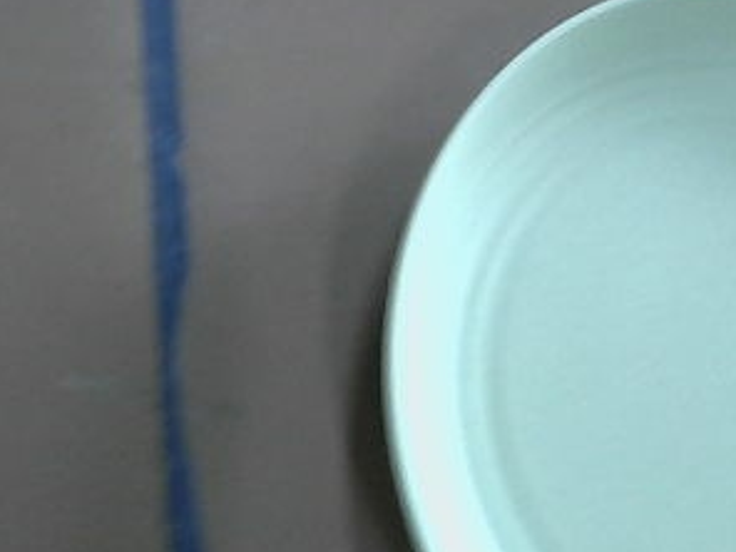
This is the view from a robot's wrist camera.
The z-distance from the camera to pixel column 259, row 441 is 30 cm.
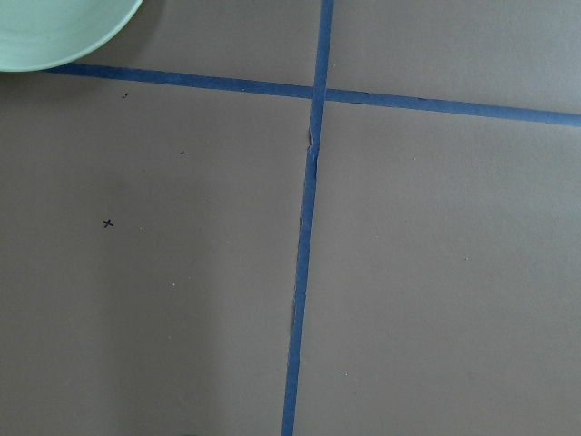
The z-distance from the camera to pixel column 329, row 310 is 37 cm.
